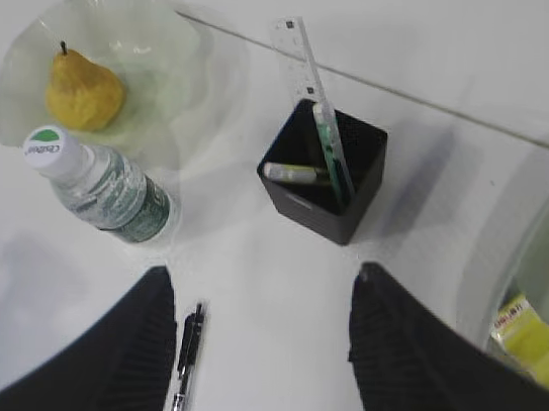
What's the 3D distance the green-handled knife at (330, 153) to point (418, 5)?
=> 0.232 metres
Say the depth of the green-handled knife at (330, 153).
=> 0.391 metres
Estimate the distance between the camera and point (459, 384).
=> 0.073 metres
Work out how far point (140, 342) is from point (237, 62).
=> 0.478 metres
What depth would a depth sensor at the camera report for point (418, 5)?
=> 0.512 metres
